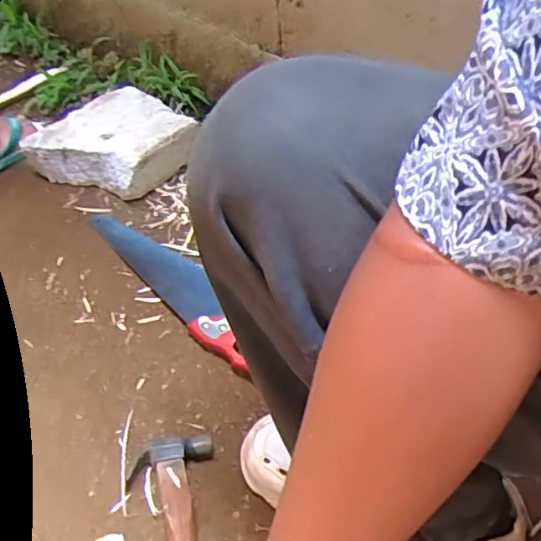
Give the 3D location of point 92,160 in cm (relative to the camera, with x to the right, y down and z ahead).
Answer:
(-30.2, -18.7, 96.5)

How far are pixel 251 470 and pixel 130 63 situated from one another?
90.5cm

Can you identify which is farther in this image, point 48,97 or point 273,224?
point 48,97

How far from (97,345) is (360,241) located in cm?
58.4

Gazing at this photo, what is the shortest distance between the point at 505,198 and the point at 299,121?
11.2 cm

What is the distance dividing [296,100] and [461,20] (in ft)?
1.450

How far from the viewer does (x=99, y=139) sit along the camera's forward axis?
0.964 metres

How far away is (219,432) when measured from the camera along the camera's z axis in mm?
668

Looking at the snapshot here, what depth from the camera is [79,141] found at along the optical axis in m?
0.978

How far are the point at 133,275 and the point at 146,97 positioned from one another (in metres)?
0.383

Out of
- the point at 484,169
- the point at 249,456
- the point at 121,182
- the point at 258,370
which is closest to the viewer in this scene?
the point at 484,169

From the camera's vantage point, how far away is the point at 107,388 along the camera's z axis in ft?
2.349

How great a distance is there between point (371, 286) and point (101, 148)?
82.8cm

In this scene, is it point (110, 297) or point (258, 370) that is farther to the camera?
point (110, 297)

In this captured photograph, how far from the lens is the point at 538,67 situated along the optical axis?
0.172 meters

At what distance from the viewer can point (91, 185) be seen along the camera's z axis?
39.66 inches

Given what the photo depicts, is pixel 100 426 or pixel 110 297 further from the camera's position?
pixel 110 297

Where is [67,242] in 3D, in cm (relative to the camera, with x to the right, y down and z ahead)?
(-32.8, -4.5, 91.6)

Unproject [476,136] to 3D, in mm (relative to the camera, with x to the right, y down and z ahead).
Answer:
(69, -44, 189)

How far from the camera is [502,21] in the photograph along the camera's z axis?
187 mm

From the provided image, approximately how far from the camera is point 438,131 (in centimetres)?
20.5

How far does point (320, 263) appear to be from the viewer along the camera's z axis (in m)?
0.275

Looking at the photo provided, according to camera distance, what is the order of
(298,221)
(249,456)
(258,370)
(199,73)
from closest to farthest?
(298,221), (258,370), (249,456), (199,73)
